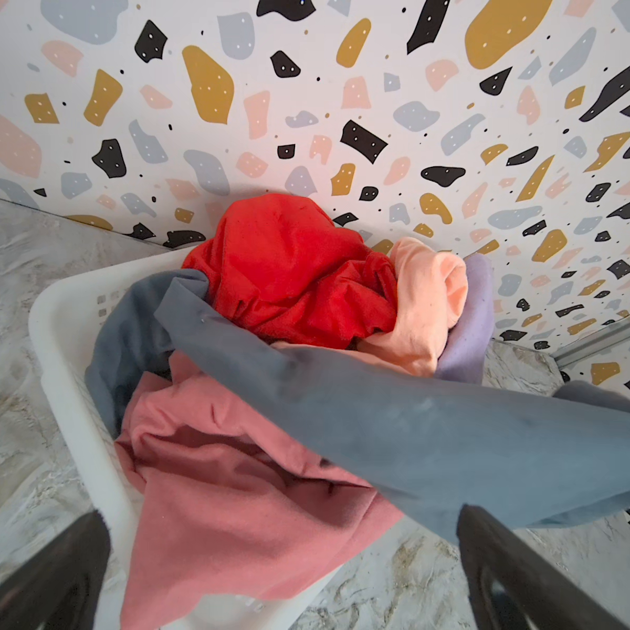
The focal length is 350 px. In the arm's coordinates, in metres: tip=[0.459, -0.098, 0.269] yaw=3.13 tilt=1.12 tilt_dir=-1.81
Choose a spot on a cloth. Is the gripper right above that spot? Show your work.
Cloth: pixel (298, 283)
Going straight down, the gripper lands at: (184, 565)
Error right in the image ≈ 0.077 m
Error up in the image ≈ 0.210 m
Image right, in the arm's axes = (cos(yaw), sin(yaw)) = (cos(3.13), sin(3.13)) = (-1.000, 0.012)
Image up, in the arm's axes = (-sin(yaw), cos(yaw)) = (-0.012, -1.000)
Move = error right * image right + error up * image up = 0.077 * (-1.000, 0.012) + 0.210 * (-0.012, -1.000) = (-0.080, -0.209) m
Goal = tip + move = (0.459, -0.098) + (-0.080, -0.209) = (0.379, -0.307) m
Length of the move = sqrt((-0.080)^2 + (-0.209)^2) = 0.224 m
Lined up (within 0.02 m)? 0.224 >= 0.02, so no
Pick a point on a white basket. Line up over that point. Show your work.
White basket: pixel (71, 309)
Going straight down, the gripper lands at: (184, 565)
Error right in the image ≈ -0.096 m
Error up in the image ≈ 0.149 m
Image right, in the arm's axes = (cos(yaw), sin(yaw)) = (cos(3.13), sin(3.13)) = (-1.000, 0.012)
Image up, in the arm's axes = (-sin(yaw), cos(yaw)) = (-0.012, -1.000)
Move = error right * image right + error up * image up = -0.096 * (-1.000, 0.012) + 0.149 * (-0.012, -1.000) = (0.094, -0.150) m
Goal = tip + move = (0.459, -0.098) + (0.094, -0.150) = (0.553, -0.248) m
Length of the move = sqrt(0.094^2 + (-0.150)^2) = 0.177 m
Lined up to begin with (within 0.02 m)? 0.177 >= 0.02, so no
